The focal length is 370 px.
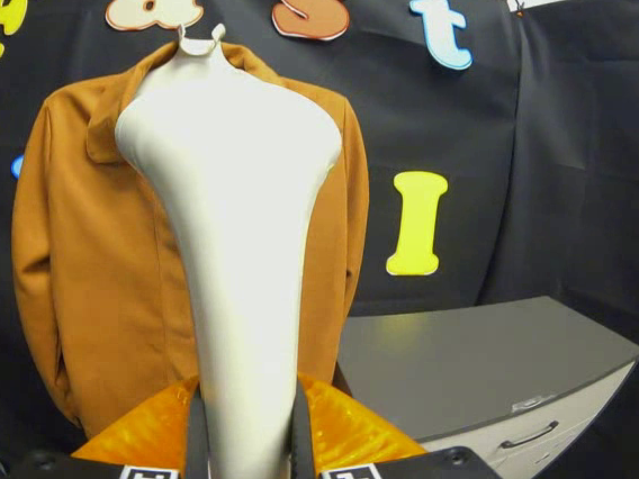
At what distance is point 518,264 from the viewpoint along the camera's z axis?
1.02m

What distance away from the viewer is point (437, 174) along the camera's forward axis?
0.94 meters

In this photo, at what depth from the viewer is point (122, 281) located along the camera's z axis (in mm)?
373

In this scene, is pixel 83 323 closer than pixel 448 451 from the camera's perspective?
No

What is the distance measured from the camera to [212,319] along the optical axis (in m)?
0.11

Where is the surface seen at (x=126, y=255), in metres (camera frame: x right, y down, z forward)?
(-0.213, 0.023, 0.370)

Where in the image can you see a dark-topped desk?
[479,355]

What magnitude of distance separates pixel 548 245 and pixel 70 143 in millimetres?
1147

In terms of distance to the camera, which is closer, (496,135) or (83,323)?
(83,323)

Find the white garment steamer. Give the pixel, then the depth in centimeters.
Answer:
[233, 255], 10.6 centimeters

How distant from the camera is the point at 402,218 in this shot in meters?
0.94

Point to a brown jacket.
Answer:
(87, 255)

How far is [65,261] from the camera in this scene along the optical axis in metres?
0.34

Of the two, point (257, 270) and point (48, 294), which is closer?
point (257, 270)

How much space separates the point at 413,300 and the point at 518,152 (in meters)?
0.60

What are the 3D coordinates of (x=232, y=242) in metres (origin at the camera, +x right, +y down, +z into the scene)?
(-0.025, 0.001, 0.106)

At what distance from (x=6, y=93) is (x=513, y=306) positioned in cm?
119.8

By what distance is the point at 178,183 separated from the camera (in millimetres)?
105

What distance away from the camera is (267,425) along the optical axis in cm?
10.8

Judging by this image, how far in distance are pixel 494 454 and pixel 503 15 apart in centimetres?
131.1
